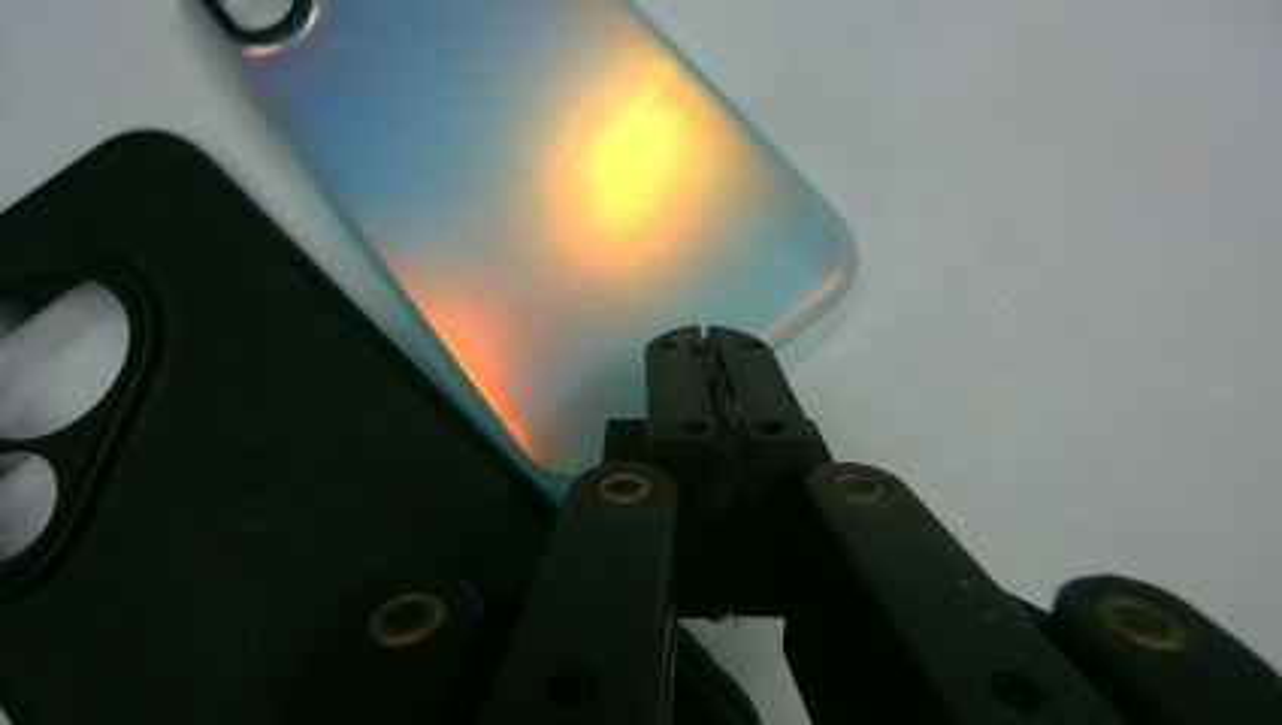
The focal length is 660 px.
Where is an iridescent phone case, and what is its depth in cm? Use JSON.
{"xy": [582, 215], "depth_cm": 13.2}
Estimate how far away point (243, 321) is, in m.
0.113
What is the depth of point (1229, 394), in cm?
12.4
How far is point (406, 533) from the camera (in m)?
0.103
